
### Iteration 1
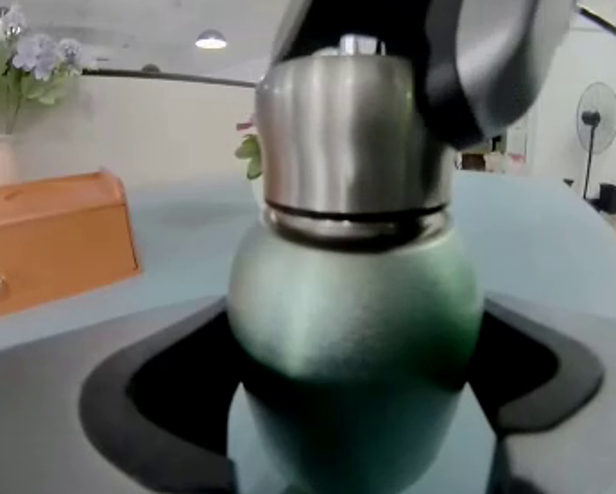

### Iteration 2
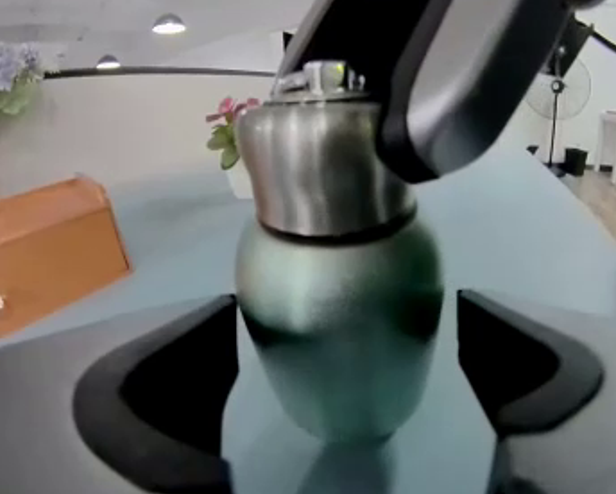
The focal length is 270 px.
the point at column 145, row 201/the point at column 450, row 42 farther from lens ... The point at column 145, row 201
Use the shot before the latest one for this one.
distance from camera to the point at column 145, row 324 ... 3.3 in
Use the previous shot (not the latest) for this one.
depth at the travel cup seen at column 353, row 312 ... 2.7 in
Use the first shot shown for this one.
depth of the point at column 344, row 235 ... 2.8 in
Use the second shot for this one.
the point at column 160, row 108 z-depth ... 22.2 in
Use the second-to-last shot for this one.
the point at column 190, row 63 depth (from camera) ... 190.6 in
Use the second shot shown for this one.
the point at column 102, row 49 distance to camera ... 151.1 in
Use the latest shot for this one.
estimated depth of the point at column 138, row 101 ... 20.3 in
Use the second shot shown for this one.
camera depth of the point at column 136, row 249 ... 11.4 in
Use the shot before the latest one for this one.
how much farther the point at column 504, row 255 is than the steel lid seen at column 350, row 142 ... 7.2 in
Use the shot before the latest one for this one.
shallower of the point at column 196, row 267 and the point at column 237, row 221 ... The point at column 196, row 267
